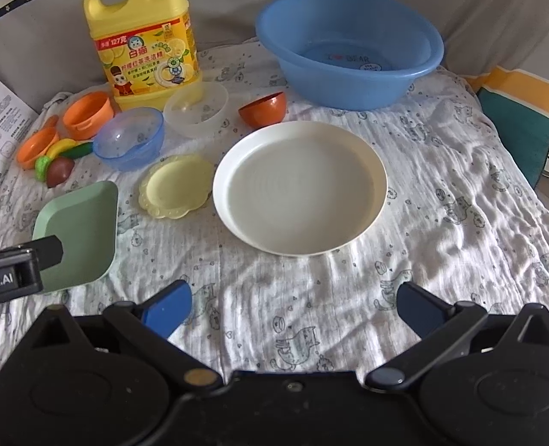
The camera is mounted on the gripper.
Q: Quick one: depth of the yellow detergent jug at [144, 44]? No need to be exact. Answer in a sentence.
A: The estimated depth of the yellow detergent jug at [144, 44] from the camera is 36 cm.
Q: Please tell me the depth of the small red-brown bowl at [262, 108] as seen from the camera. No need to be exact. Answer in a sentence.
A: The z-distance from the camera to the small red-brown bowl at [262, 108] is 38 cm.
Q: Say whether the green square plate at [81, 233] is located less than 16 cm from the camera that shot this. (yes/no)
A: No.
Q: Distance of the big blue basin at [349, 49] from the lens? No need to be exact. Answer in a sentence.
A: In camera coordinates, the big blue basin at [349, 49] has a depth of 50 cm.
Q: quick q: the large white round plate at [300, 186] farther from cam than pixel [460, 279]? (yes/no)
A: Yes.
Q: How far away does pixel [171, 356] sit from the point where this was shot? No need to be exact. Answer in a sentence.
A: In camera coordinates, pixel [171, 356] has a depth of 6 cm.
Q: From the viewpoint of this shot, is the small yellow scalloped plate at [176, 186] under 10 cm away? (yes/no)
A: No.
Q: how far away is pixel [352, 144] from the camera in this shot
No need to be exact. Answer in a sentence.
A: Pixel [352, 144] appears at a camera distance of 37 cm.
